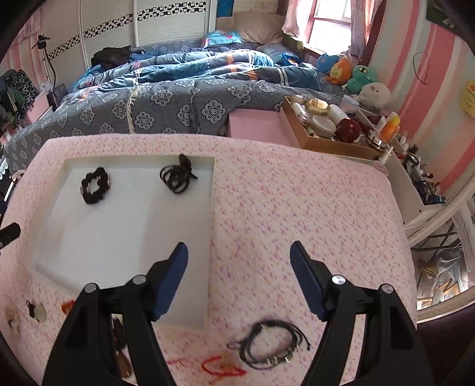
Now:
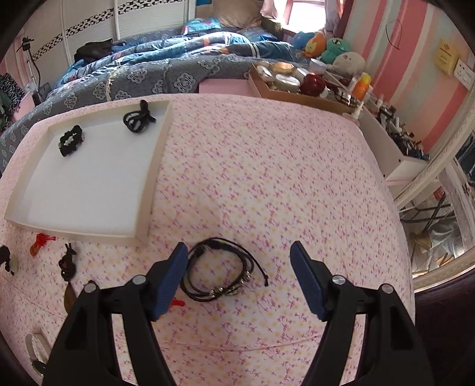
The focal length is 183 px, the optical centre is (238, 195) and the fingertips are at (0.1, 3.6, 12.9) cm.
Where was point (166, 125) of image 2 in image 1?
[212, 188]
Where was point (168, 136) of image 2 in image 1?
[215, 200]
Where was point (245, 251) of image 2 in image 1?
[295, 327]
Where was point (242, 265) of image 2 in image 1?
[292, 337]
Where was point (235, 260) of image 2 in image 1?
[286, 333]
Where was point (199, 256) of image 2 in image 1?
[257, 334]
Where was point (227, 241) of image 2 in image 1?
[281, 321]
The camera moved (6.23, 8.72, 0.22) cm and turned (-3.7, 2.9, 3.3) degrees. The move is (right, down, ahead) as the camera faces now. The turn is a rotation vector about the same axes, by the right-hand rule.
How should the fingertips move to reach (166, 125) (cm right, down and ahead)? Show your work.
Match in image 1: (212, 188)
Lens distortion: too large to triangulate
Depth ≈ 25.2 cm
Right of the camera ≈ -11.0 cm
Down from the camera ≈ -10.6 cm
From the fingertips = (right, down, depth) - fingertips = (-11.0, -10.6, 25.2) - (0.1, 3.6, 12.9) = (-11.1, -14.2, 12.3) cm
Would closing now pinch that exact spot? no
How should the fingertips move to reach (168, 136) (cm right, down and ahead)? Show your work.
Match in image 1: (215, 200)
Lens distortion: too large to triangulate
Depth ≈ 26.6 cm
Right of the camera ≈ -11.0 cm
Down from the camera ≈ -9.4 cm
From the fingertips = (right, down, depth) - fingertips = (-11.0, -9.4, 26.6) - (0.1, 3.6, 12.9) = (-11.1, -13.0, 13.7) cm
Would closing now pinch that exact spot? no
